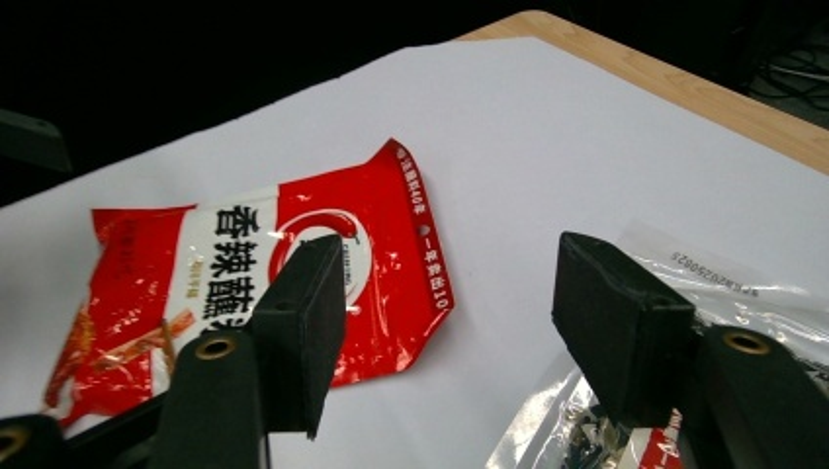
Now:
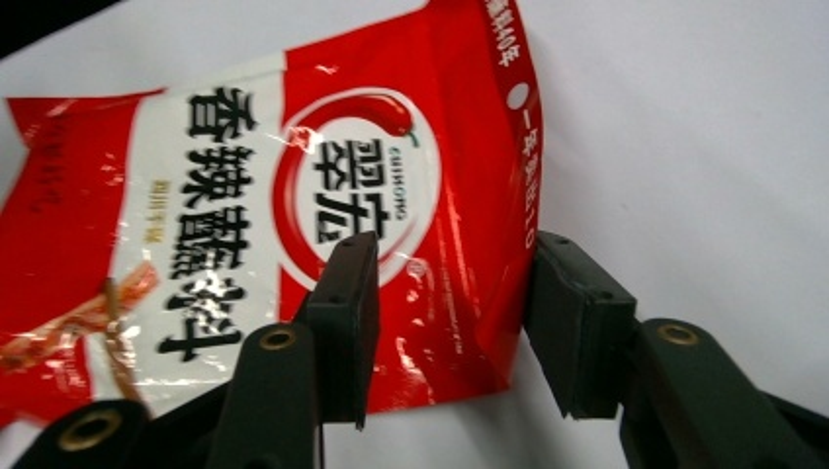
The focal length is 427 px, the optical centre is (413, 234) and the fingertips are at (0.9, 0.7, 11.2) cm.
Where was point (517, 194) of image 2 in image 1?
[423, 278]
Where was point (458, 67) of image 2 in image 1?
[385, 201]
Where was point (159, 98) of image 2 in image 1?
[196, 211]
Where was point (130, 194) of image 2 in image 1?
[177, 269]
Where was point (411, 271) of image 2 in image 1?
[353, 311]
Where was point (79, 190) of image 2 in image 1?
[145, 266]
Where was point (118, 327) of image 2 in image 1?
[170, 346]
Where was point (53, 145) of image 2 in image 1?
[128, 238]
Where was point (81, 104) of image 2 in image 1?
[143, 213]
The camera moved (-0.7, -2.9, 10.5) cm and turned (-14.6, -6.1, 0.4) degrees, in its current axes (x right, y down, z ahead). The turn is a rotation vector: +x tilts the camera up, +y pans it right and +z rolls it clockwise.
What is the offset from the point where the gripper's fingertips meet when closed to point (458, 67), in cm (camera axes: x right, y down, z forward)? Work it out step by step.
Same point in image 1: (385, 201)
Lens distortion: small
With the camera's turn undone = (385, 201) rotated by (14.6, 6.1, -0.4) degrees = (430, 87)
Disparity in x = 430 - 458 = -28 px
Pixels from centre = 430 - 413 = 17 px
Depth = (focal length * move right - pixels from centre * move ahead) / disparity = (427 * (-0.7) - 17 * 10.5) / (-28) = (-298.9 - 178.5) / (-28) = -477.4 / (-28) = 17.1 cm
Right of the camera = (x - centre x) * depth / focal length = (458 - 413) * 17.1 / 427 = 1.8 cm
Down from the camera = (y - centre y) * depth / focal length = (67 - 234) * 17.1 / 427 = -6.7 cm
From the fingertips = (right, down, depth) - fingertips = (1.8, -6.7, 17.1) - (0.9, 0.7, 11.2) = (0.9, -7.4, 5.9) cm
Is that point where the fingertips would close? no
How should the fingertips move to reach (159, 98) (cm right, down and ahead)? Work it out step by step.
Same point in image 1: (196, 211)
Lens distortion: small
With the camera's turn undone = (196, 211) rotated by (14.6, 6.1, -0.4) degrees = (242, 103)
Disparity in x = 242 - 159 = 83 px
Pixels from centre = 242 - 413 = -171 px
Depth = (focal length * move right - pixels from centre * move ahead) / disparity = (427 * (-0.7) - (-171) * 10.5) / 83 = (-298.9 - (-1795.5)) / 83 = 1496.6 / 83 = 18.0 cm
Right of the camera = (x - centre x) * depth / focal length = (159 - 413) * 18.0 / 427 = -10.7 cm
Down from the camera = (y - centre y) * depth / focal length = (98 - 234) * 18.0 / 427 = -5.7 cm
From the fingertips = (right, down, depth) - fingertips = (-10.7, -5.7, 18.0) - (0.9, 0.7, 11.2) = (-11.6, -6.4, 6.8) cm
Is that point where the fingertips would close? no
